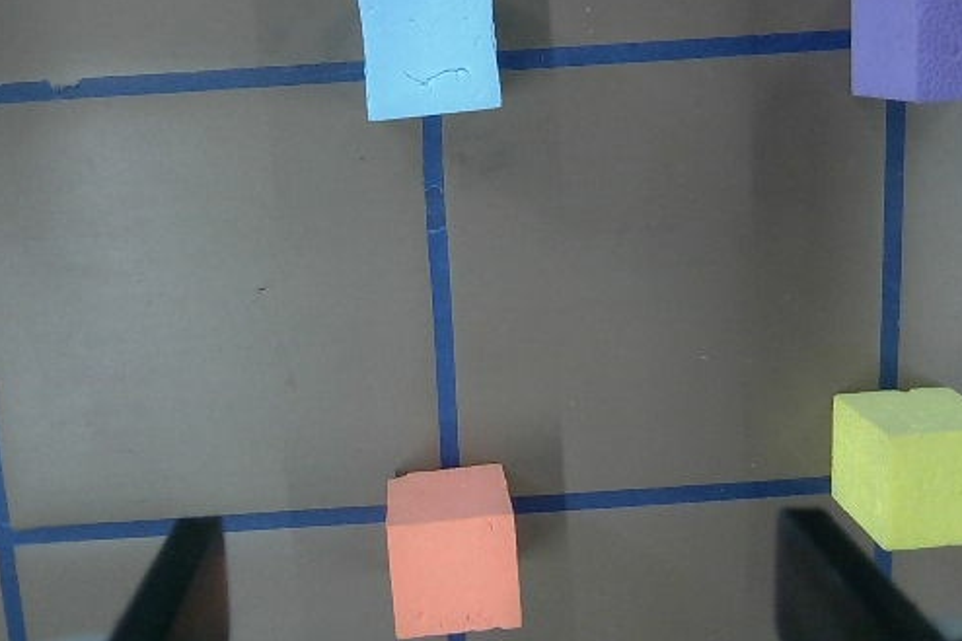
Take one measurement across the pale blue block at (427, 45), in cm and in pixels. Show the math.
True span ≈ 5.7 cm
Edge pixels: (364, 51), (494, 39)
Span in the image = √((494 − 364)² + (51 − 39)²) = 131 px
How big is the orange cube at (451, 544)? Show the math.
True span ≈ 7.7 cm
Edge pixels: (445, 470), (460, 631)
Span in the image = √((460 − 445)² + (631 − 470)²) = 162 px
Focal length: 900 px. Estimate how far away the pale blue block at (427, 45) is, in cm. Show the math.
Distance = focal length × true span / span in the image = 900 × 5.7 / 131 = 39.2 cm
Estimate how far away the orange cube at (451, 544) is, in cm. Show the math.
Distance = focal length × true span / span in the image = 900 × 7.7 / 162 = 42.8 cm
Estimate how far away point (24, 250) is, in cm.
46.8
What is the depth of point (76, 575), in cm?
49.6
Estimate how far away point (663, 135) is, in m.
0.463
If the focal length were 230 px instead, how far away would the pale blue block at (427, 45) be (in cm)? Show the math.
Distance = focal length × true span / span in the image = 230 × 5.7 / 131 = 10.0 cm
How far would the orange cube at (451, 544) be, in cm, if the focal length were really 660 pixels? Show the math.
Distance = focal length × true span / span in the image = 660 × 7.7 / 162 = 31.4 cm
